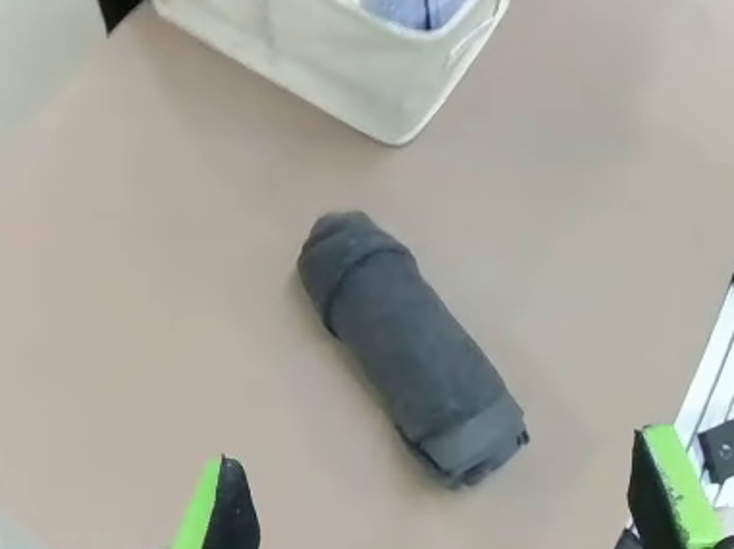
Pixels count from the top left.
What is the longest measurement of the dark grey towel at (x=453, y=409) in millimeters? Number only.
211
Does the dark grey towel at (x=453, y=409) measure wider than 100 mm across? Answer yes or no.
no
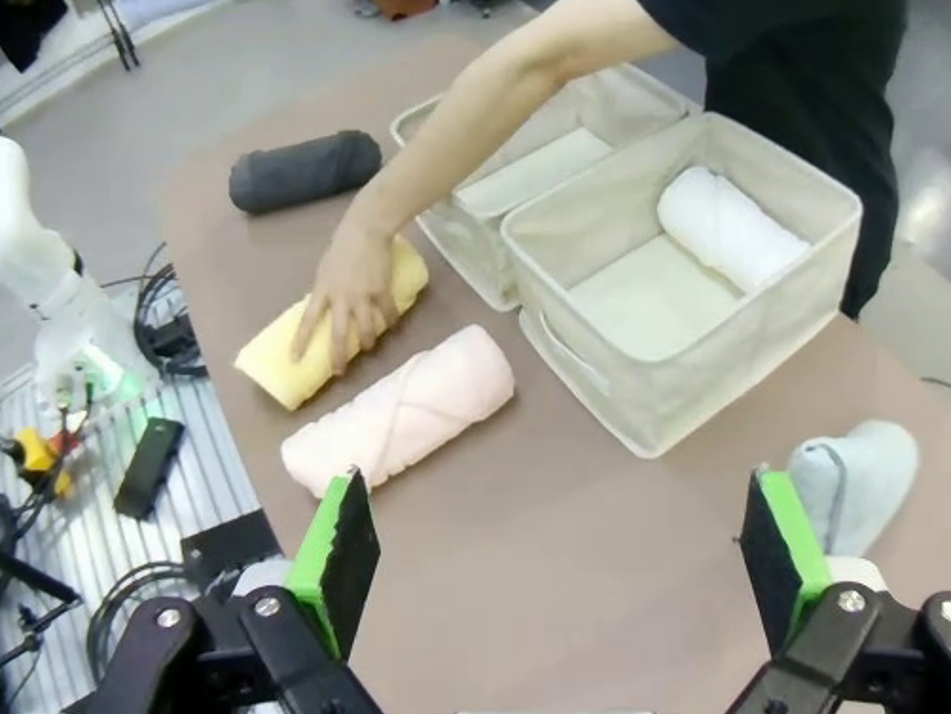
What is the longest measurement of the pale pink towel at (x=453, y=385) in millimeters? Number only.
214
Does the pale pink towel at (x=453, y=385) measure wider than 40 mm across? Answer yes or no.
yes
